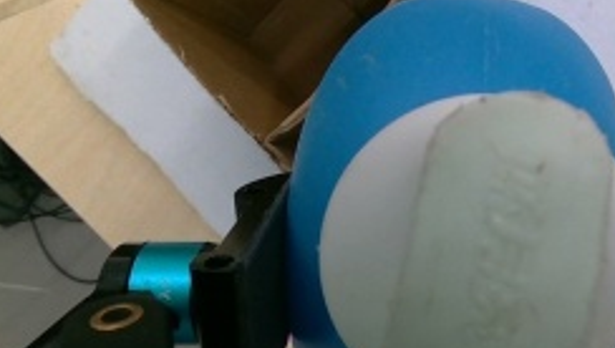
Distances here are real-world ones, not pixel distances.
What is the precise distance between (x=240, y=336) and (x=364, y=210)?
2.7 cm

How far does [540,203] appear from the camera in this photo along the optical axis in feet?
0.195

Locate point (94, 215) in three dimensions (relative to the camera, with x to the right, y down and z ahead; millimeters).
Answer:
(-176, 36, 493)

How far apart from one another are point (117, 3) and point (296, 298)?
40.6 cm

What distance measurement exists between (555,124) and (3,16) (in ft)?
1.731

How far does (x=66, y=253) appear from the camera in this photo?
1.331 m

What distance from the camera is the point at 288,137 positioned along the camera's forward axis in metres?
0.252

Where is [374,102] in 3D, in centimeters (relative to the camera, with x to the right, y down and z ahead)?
(1.0, -1.1, 8.4)

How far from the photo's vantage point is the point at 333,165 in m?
0.086

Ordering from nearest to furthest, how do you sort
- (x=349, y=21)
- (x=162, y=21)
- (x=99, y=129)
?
(x=162, y=21)
(x=349, y=21)
(x=99, y=129)

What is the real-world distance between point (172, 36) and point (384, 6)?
0.580ft

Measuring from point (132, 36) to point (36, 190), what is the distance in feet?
3.212

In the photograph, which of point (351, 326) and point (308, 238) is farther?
point (308, 238)

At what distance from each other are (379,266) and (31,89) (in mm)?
494

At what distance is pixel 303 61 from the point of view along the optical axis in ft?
1.332

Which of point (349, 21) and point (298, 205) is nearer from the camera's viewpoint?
point (298, 205)

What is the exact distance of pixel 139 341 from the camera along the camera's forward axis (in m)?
0.068

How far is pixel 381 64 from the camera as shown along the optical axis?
87 mm

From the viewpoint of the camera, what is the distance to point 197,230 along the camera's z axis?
467mm

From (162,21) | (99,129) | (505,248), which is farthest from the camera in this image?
(99,129)

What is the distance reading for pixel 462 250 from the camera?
0.203 ft

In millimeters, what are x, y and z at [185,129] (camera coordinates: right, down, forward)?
(-91, -33, 441)
